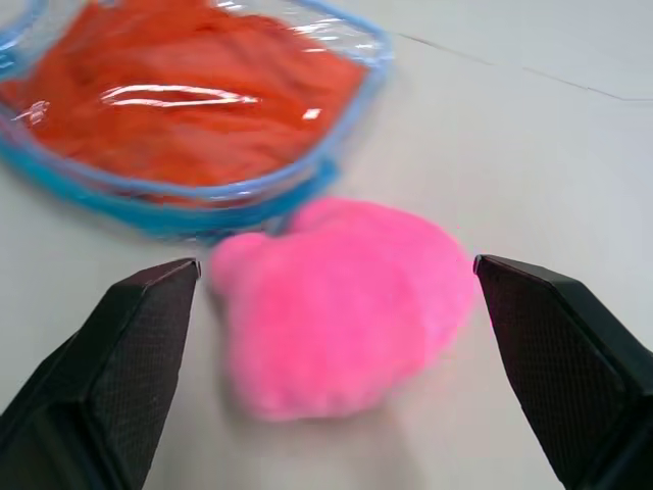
Estimate how far from the lens pixel <277, 386> is. 12.1 centimetres
closest to cam between pixel <594, 335> and pixel <321, 392>? pixel <594, 335>
When you look at this picture and think about how far things are from the camera, which would you say is nearer, pixel <596, 436> or pixel <345, 285>? pixel <596, 436>
